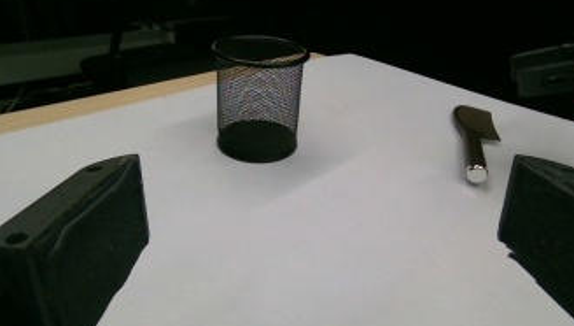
**Compute the depth of pixel 315,132 in camera coordinates. Report lengths in cm.**
Pixel 315,132 sits about 43 centimeters away.

**distance camera pixel 469,293
Report lengths in cm.**
25 centimeters.

**Which is closest to the camera between pixel 496,107 and pixel 333,177?**
It looks like pixel 333,177 is nearer.

**In this image, is pixel 147,293 over 10 centimeters away from the camera?**
yep

